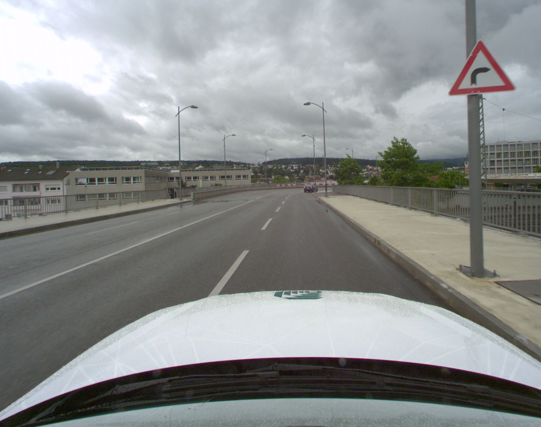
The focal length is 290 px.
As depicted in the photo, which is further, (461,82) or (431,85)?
(431,85)

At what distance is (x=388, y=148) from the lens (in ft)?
90.9

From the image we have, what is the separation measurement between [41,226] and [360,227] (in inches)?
482

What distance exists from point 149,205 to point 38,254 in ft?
49.9

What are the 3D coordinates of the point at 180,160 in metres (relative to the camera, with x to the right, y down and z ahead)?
(-8.19, -4.90, 27.27)

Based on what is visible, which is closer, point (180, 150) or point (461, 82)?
point (461, 82)

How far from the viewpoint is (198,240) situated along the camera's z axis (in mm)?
8143

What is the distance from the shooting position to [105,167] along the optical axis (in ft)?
212

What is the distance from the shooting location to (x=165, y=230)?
1034 centimetres

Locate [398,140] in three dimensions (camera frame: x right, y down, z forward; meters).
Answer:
(13.30, -7.41, 28.55)

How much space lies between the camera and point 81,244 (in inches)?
330

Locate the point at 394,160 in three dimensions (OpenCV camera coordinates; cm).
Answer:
(1241, -518, 2771)

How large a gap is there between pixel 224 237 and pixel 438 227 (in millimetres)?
5863

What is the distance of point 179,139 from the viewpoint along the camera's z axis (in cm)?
2707

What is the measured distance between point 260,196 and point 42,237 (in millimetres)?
22958

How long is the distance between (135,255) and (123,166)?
216 feet

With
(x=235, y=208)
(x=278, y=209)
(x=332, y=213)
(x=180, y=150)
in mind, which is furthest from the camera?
(x=180, y=150)

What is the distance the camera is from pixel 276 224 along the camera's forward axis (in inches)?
419

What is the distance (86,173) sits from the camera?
63.5 meters

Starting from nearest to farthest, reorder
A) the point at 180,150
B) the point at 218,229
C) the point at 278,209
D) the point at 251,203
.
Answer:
the point at 218,229 < the point at 278,209 < the point at 251,203 < the point at 180,150

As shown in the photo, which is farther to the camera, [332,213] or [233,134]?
[233,134]

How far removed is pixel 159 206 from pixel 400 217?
17.5 metres

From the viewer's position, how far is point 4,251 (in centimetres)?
802
